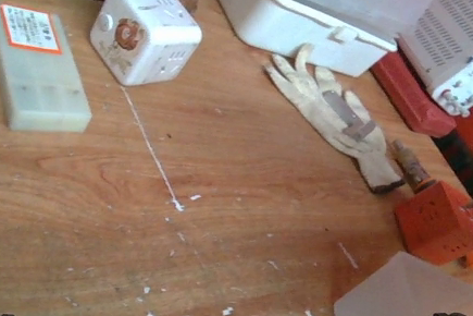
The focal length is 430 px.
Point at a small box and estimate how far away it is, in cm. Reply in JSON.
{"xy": [145, 35], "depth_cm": 29.8}
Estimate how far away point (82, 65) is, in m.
0.32
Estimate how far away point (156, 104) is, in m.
0.34
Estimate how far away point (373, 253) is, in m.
0.40
